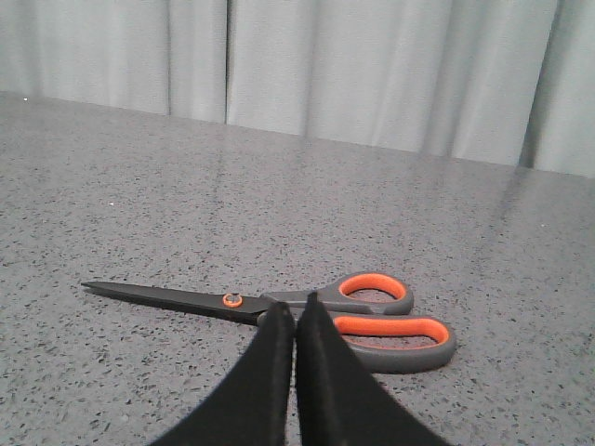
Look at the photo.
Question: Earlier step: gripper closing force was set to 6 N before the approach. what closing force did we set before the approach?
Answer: The gripper closing force was set to 6 N.

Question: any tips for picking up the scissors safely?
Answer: Grip them by the handles and keep the blades closed and pointed away from people.

Question: In the image seen by the wrist camera, must the arm shift upward or downward to aim at the scissors located at (280,305)?
Answer: Up.

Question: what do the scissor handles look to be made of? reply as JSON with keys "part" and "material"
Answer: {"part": "scissor handles", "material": "plastic"}

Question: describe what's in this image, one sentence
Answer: A pair of scissors with grey and orange handles lies on a speckled grey surface with a pale curtain-like backdrop behind, and a dark gripper reaches in from the bottom edge.

